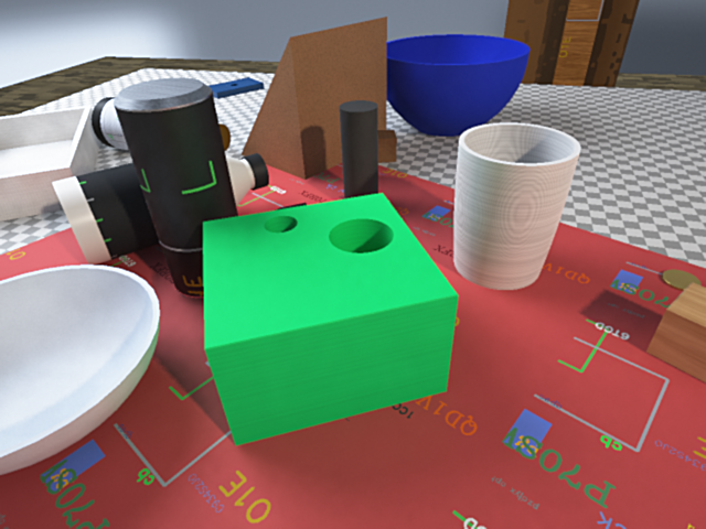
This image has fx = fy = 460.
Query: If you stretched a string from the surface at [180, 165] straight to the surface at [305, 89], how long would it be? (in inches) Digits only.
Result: 8.0
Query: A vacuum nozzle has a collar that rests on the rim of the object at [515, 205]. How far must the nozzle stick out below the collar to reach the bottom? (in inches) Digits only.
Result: 3.5
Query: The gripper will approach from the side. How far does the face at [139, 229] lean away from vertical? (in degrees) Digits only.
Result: 6
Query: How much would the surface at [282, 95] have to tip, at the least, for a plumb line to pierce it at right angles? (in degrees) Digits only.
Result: 90
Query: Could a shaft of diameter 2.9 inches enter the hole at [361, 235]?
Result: no
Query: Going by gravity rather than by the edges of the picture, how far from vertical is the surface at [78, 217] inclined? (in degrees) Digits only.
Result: 31
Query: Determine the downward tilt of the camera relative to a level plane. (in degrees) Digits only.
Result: 36
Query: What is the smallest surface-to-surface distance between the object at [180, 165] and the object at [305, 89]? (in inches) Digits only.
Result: 5.7
